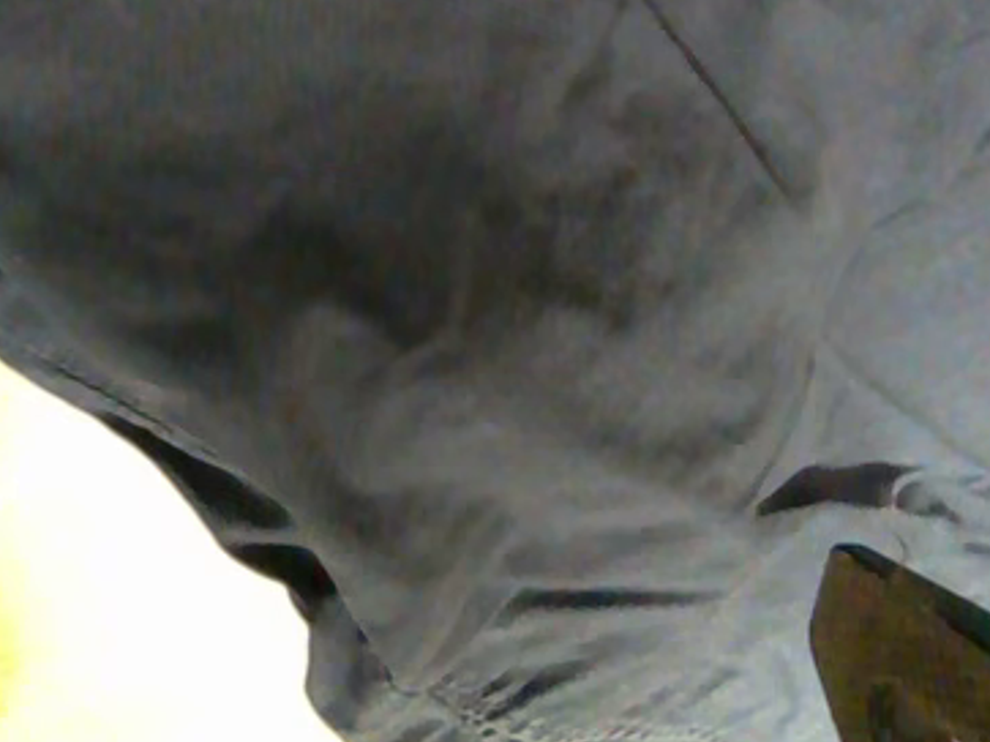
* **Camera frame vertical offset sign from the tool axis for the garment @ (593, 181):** up
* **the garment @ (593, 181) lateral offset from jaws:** right: 3.9 cm
